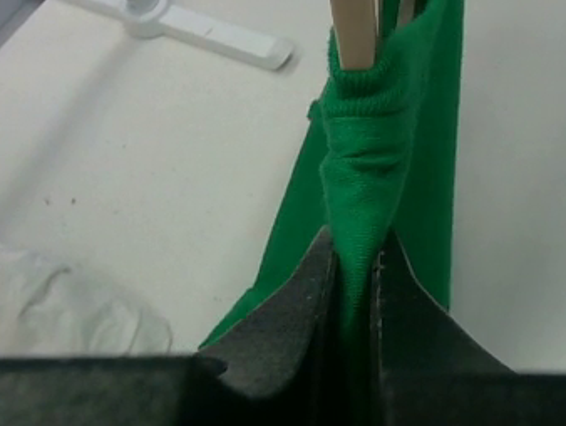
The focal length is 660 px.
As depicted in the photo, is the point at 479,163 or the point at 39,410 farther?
the point at 479,163

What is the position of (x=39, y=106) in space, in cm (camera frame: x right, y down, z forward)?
(-25.7, -11.5, 73.8)

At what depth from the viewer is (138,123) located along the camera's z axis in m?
0.70

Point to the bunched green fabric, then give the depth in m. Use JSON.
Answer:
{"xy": [372, 133], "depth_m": 0.130}

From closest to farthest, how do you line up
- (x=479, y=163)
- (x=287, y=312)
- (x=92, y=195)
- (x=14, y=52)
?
(x=287, y=312) < (x=479, y=163) < (x=92, y=195) < (x=14, y=52)

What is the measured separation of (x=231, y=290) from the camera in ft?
1.96

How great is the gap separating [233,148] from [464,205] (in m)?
0.24

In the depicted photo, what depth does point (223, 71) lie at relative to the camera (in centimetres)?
71.0

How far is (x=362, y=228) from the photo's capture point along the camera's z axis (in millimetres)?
124

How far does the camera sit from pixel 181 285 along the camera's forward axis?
0.61 metres

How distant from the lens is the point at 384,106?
0.13 m

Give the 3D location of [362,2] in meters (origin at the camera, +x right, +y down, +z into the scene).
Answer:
(0.014, -0.037, 0.112)

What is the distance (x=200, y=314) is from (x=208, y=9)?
358 mm

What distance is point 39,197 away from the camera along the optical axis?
0.69m

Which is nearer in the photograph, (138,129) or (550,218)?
(550,218)

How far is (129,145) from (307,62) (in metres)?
0.20

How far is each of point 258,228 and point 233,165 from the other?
0.08 meters

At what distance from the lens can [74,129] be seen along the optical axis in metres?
0.71
